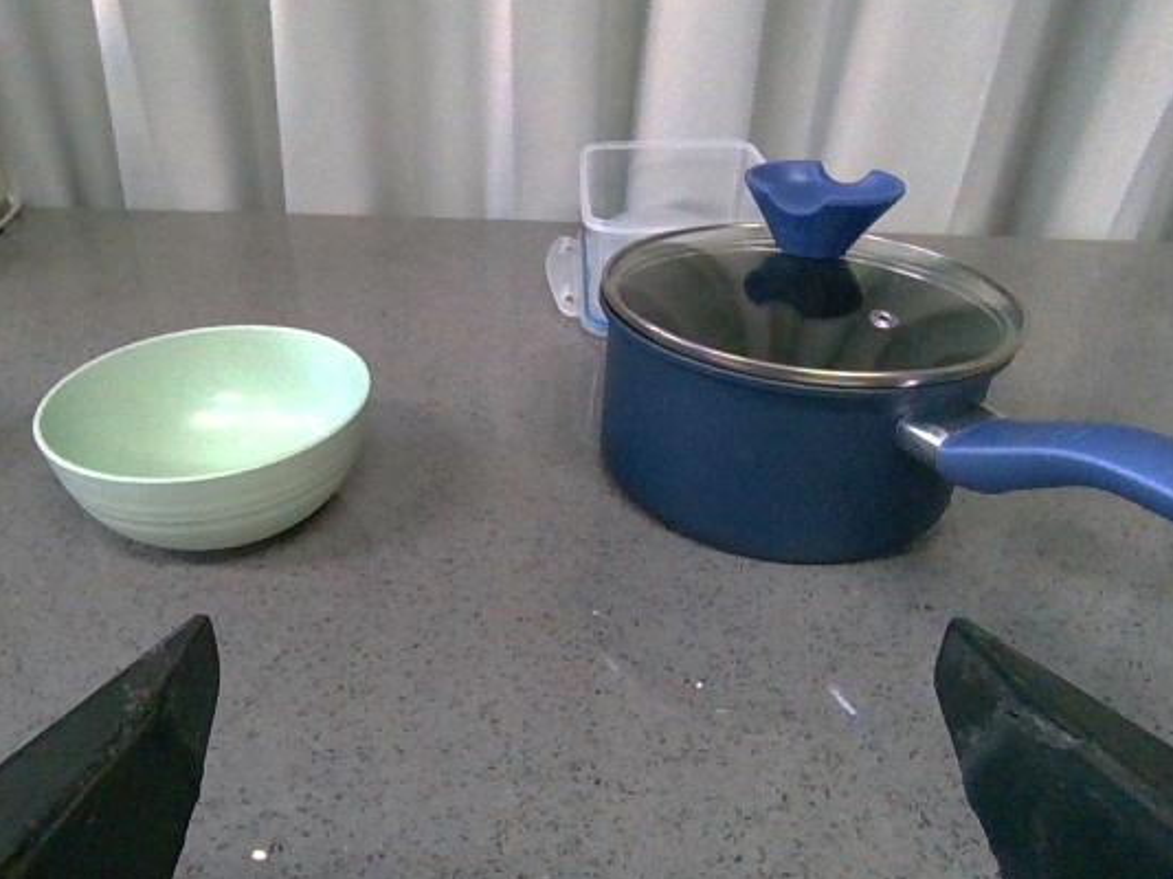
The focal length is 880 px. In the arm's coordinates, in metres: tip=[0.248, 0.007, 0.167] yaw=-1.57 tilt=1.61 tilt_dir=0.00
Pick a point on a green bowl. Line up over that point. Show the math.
Green bowl: pixel (203, 438)
Where the gripper would land: below the image
Offset right in the image ≈ -0.149 m
Offset up in the image ≈ 0.293 m
Image right, in the arm's axes = (cos(yaw), sin(yaw)) = (cos(-1.57), sin(-1.57)) = (0.001, -1.000)
Image up, in the arm's axes = (-sin(yaw), cos(yaw)) = (1.000, 0.001)
Move = offset right * image right + offset up * image up = -0.149 * (0.001, -1.000) + 0.293 * (1.000, 0.001) = (0.293, 0.149) m
Goal = tip + move = (0.248, 0.007) + (0.293, 0.149) = (0.541, 0.156) m
Distance to move = sqrt(0.293^2 + 0.149^2) = 0.329 m
Lined up to begin with (within 0.02 m)? 0.329 >= 0.02, so no
